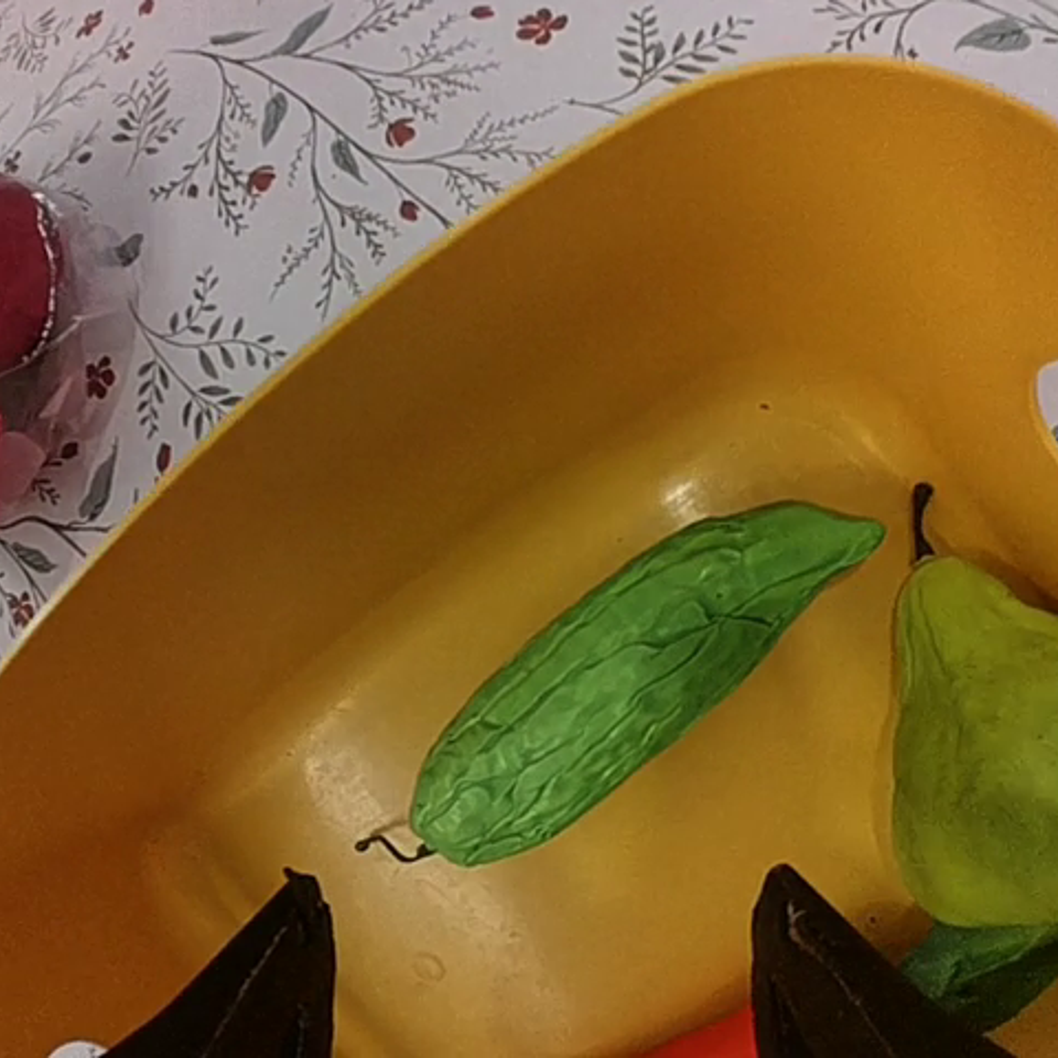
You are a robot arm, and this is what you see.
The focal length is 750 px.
[request] will need to grip the cucumber, how wide is it
A rough figure will do.
[reply] 4cm
[request] Depth to the cucumber, please. A rough figure will do.
[reply] 16cm
[request] Could you tell me how far apart the cucumber @ column 627, row 673 and the green pear @ column 1023, row 752 really are? A rough figure will do.
[reply] 8cm
